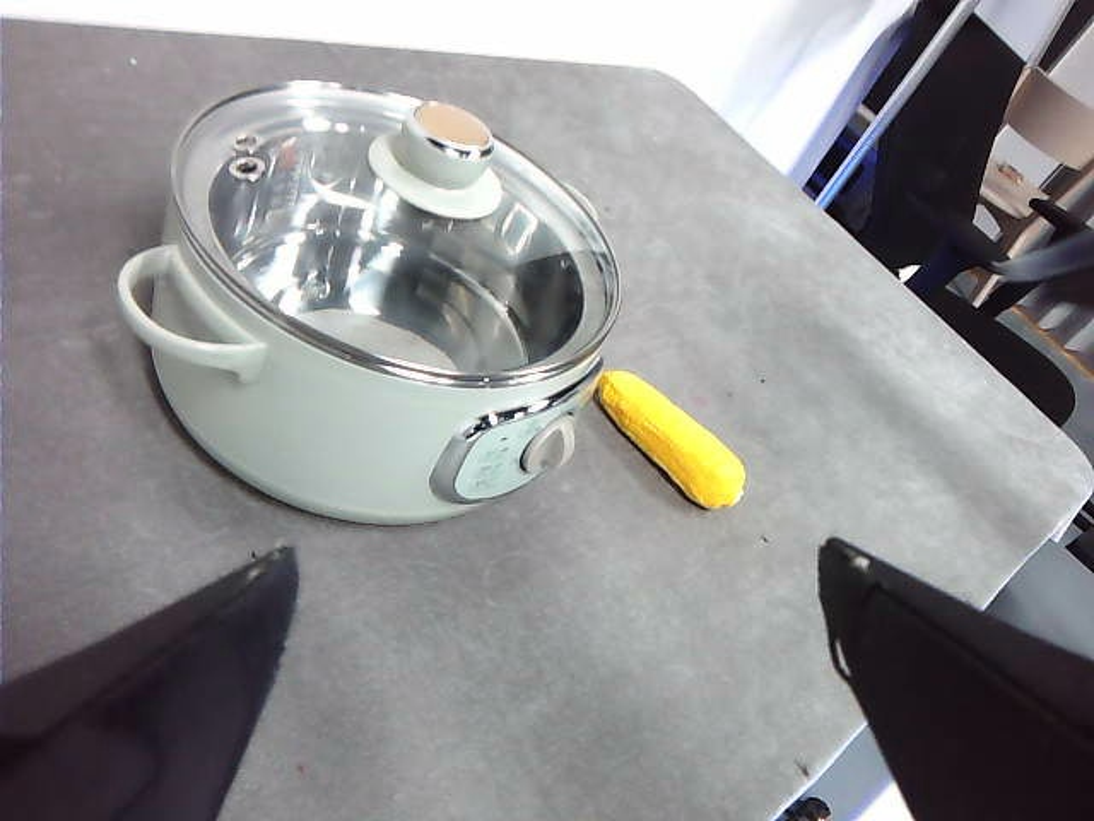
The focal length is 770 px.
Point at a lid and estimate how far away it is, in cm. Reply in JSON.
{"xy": [317, 238], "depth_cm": 48.3}
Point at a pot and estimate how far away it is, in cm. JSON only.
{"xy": [373, 329], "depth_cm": 52.9}
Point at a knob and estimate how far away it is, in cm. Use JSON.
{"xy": [549, 452], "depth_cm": 41.3}
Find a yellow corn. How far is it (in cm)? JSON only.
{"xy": [708, 471], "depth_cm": 54.3}
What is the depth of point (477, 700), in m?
0.403
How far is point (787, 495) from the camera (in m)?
0.610
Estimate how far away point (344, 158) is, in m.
0.465
